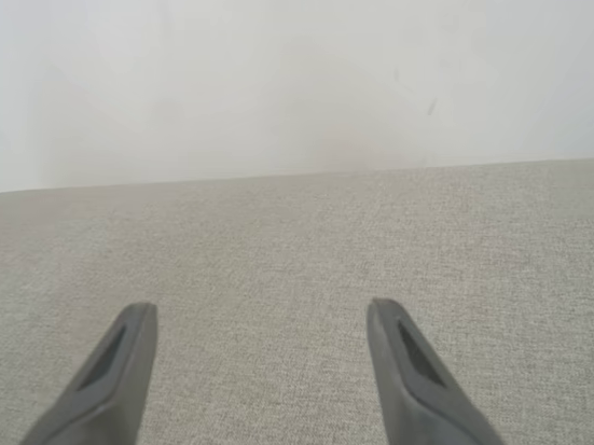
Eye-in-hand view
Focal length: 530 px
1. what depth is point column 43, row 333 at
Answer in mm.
285 mm
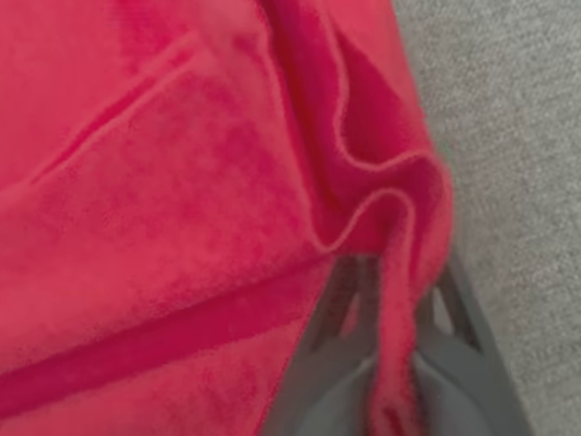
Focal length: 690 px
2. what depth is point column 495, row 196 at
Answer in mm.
116 mm
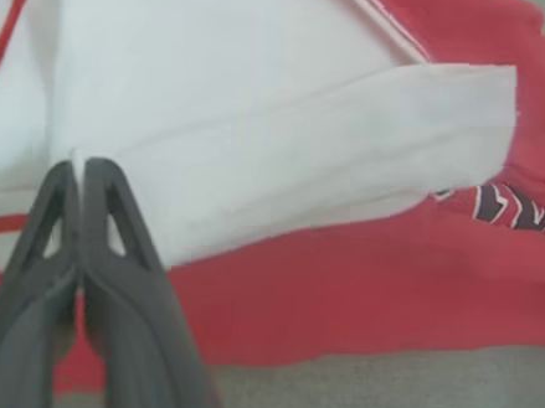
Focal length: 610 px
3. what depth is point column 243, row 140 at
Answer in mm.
158 mm
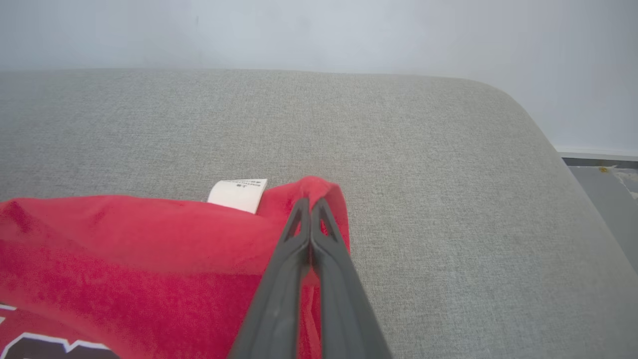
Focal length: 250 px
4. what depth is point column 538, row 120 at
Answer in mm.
573 mm
